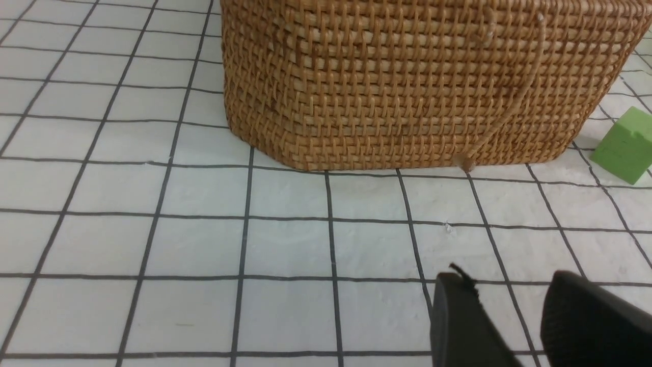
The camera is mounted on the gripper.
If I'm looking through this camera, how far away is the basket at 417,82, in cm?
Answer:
25.2 cm
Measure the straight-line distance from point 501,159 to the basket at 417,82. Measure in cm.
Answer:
9.9 cm
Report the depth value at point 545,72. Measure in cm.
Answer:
26.3 cm
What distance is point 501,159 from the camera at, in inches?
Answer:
12.3 in
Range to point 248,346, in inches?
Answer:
8.0 in
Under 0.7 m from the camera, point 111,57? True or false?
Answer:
True
